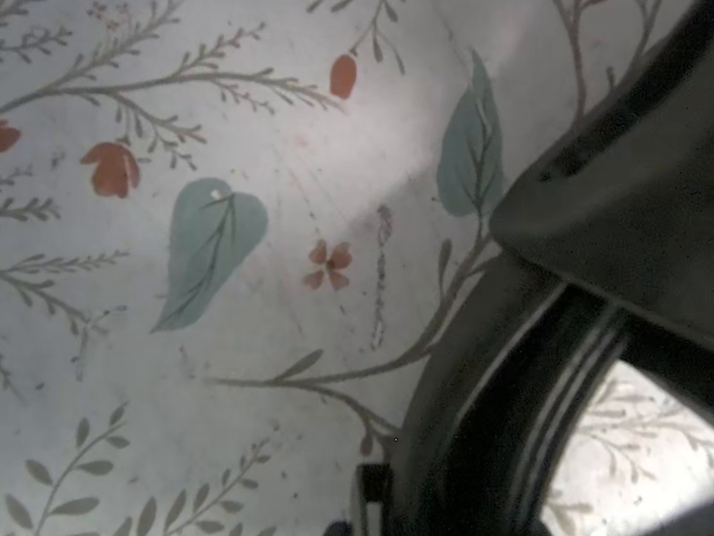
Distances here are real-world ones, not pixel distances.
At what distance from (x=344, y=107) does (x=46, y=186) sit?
0.065 m

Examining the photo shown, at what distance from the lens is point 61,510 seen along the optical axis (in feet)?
0.415

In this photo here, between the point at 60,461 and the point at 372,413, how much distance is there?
0.069 meters

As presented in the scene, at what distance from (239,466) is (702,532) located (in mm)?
104

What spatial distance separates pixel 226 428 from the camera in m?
0.120

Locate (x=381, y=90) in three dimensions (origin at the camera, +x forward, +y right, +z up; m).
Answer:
(0.110, 0.006, 0.035)

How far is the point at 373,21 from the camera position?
10.9 centimetres

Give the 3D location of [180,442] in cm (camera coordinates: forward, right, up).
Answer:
(12.2, -3.7, -3.5)

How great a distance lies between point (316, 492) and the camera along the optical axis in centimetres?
11.9

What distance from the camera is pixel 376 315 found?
0.114 m

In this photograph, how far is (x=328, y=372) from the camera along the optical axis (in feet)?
0.382

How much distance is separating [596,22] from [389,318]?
7.4 centimetres

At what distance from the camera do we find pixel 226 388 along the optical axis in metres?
0.119

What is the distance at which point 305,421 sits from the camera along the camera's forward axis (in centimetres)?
11.8

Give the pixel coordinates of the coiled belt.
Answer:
[501, 455]
